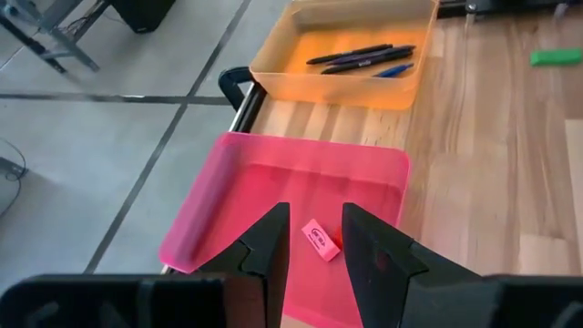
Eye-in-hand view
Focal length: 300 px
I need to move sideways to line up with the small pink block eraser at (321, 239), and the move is 2 centimetres to the right.
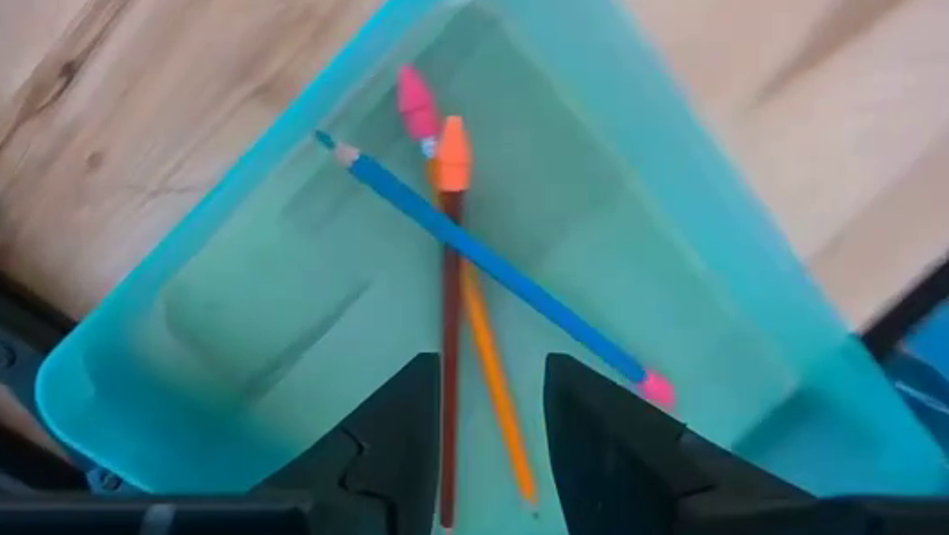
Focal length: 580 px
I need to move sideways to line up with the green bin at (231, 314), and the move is 9 centimetres to the left.
